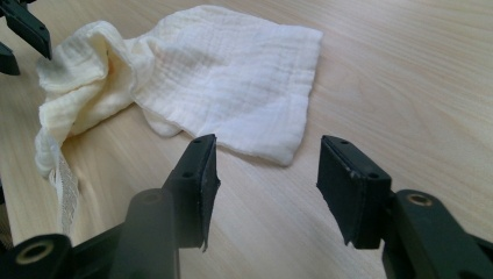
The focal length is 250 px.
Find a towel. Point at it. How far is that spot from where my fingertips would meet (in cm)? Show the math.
Where the fingertips would meet: pixel (266, 153), depth ≈ 11.2 cm
Towel: pixel (214, 72), depth ≈ 22.1 cm
Ahead = object depth − fingertip depth = 22.1 − 11.2 = 10.9 cm
Right of the fingertips ≈ -3.6 cm
Down from the fingertips ≈ -6.5 cm
Total distance = √(ahead² + right² + down²) = √(10.9² + (-3.6)² + (-6.5)²) = 13.2 cm
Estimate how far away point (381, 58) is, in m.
0.196
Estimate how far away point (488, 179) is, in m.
0.132
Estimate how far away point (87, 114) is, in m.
0.203
